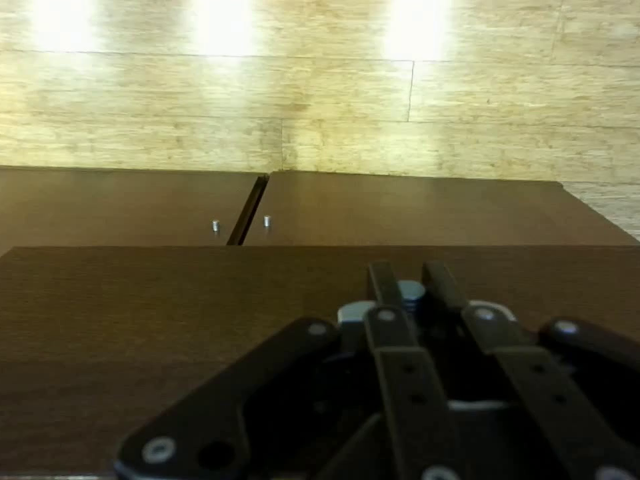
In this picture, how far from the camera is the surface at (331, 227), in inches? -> ~35 inches
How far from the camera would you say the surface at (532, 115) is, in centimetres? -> ~119 centimetres
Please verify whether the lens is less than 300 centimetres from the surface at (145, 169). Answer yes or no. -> yes
